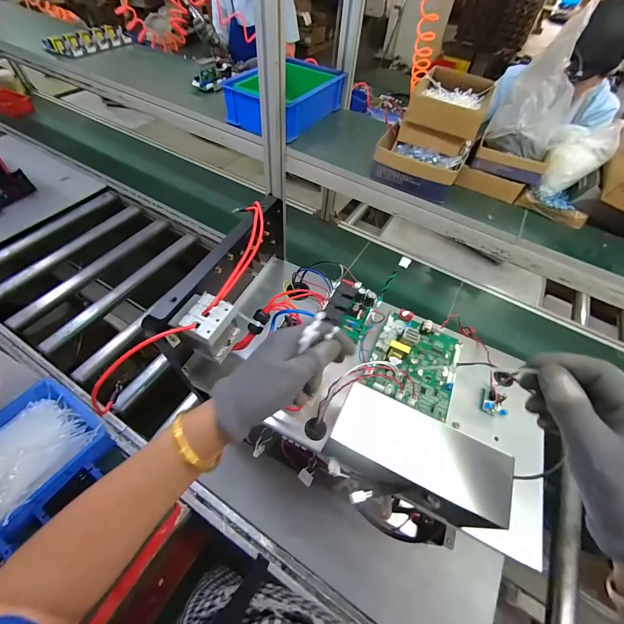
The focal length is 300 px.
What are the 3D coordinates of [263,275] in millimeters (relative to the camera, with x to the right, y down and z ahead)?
(-94, -71, 580)

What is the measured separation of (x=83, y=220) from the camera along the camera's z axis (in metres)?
1.175

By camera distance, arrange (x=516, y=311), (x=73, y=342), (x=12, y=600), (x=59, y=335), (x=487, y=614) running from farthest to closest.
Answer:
(x=73, y=342), (x=516, y=311), (x=59, y=335), (x=487, y=614), (x=12, y=600)

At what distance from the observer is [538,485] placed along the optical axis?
0.396 m

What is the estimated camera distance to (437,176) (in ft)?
1.955

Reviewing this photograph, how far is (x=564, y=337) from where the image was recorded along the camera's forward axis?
979 mm

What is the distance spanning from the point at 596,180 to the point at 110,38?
61.93 inches

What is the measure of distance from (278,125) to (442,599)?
3.379 feet

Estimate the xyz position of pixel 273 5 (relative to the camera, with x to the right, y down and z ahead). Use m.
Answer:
(-0.066, -0.528, 0.515)

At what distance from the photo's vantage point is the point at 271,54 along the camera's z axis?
56.5 centimetres

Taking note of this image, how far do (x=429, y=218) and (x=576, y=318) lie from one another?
804 millimetres

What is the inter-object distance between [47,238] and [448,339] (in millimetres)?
1388

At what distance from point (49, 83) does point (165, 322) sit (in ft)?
8.286

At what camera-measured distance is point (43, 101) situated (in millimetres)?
1710

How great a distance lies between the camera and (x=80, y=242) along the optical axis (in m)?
1.133

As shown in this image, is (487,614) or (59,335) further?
(59,335)

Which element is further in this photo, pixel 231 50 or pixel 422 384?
pixel 231 50

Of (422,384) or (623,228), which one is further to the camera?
(623,228)

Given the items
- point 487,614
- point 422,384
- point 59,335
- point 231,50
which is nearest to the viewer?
point 422,384

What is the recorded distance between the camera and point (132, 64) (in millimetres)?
1117

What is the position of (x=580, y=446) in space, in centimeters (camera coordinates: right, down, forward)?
(19.6, 9.8, 21.9)

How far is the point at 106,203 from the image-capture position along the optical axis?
1227 mm

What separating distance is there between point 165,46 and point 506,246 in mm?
1933
